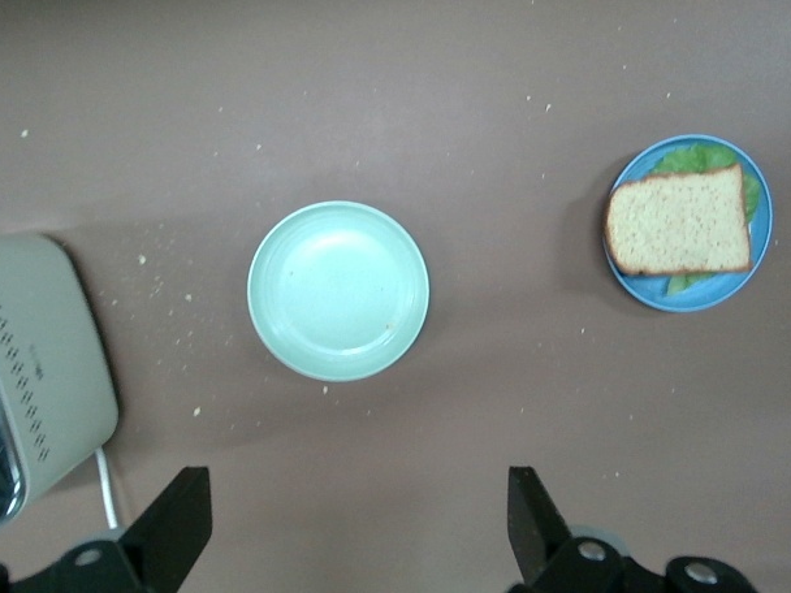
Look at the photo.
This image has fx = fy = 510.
(1) How far does the TCP still need to travel forward to reach the level of the toaster at (30,358)? Reply in plain English.
Solution: Roughly 0.273m ahead of the tips.
(2) How should I move, left or right, to get my gripper in line with the toaster at (30,358)? Reply in plain English.
Solution: Should be left.
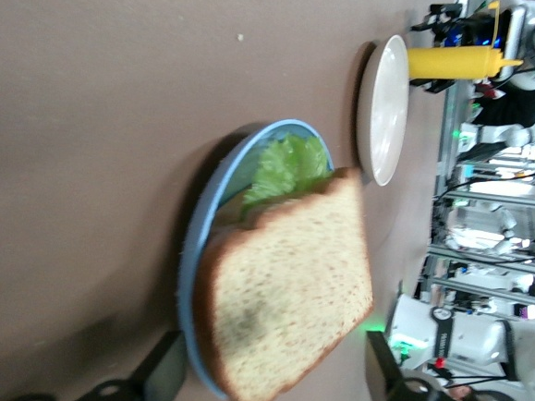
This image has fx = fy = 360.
(3) How far does the TCP still need to travel forward to reach the level of the bread at (291,295)? Reply in plain English.
Solution: Roughly 0.051m ahead of the tips.
